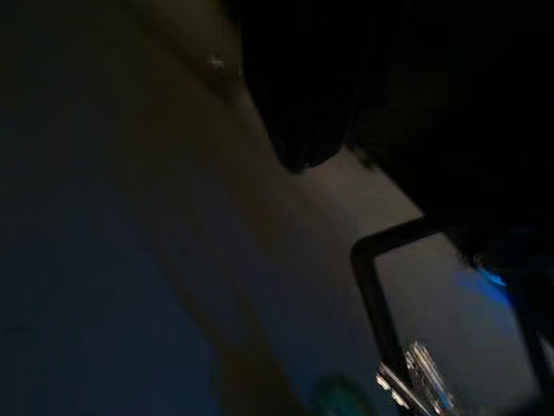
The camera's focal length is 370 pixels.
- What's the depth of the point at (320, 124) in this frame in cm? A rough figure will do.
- 8 cm
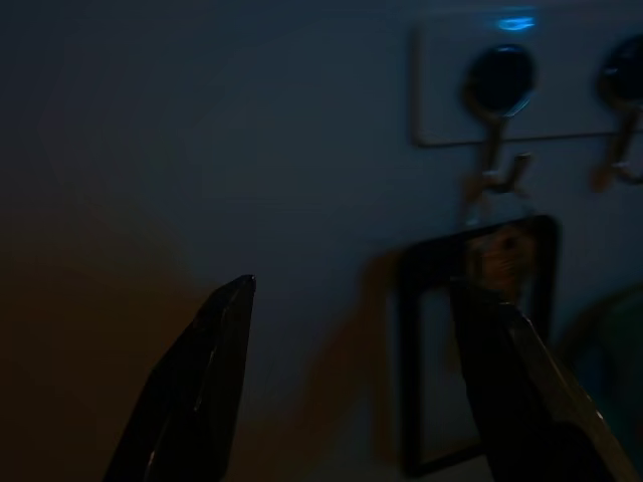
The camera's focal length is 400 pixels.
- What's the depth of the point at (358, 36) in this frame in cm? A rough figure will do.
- 12 cm
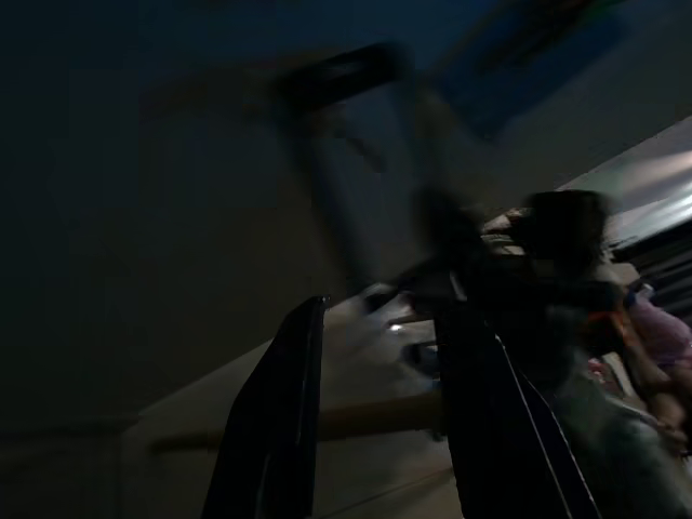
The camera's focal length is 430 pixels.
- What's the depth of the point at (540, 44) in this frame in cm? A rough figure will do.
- 22 cm
